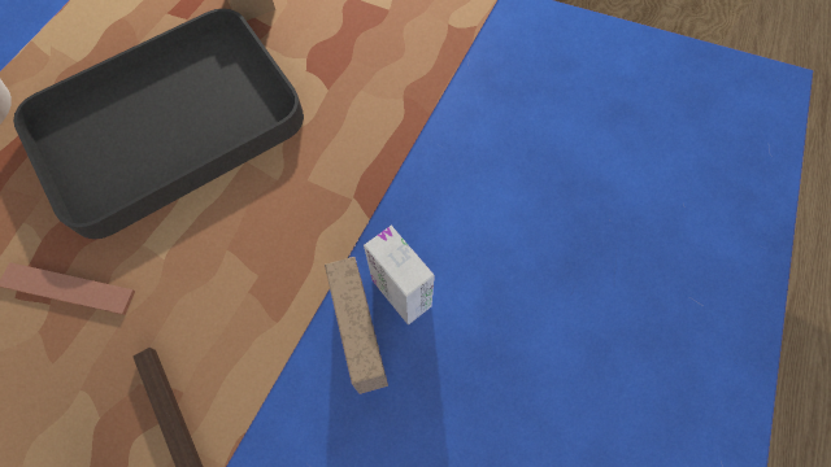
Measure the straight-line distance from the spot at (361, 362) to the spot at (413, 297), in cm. 4.8 cm
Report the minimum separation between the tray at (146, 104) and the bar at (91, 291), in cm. 3.0 cm
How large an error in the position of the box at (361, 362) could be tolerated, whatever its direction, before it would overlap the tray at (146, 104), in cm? 12.4 cm
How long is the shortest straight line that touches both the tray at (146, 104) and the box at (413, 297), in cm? 13.3 cm
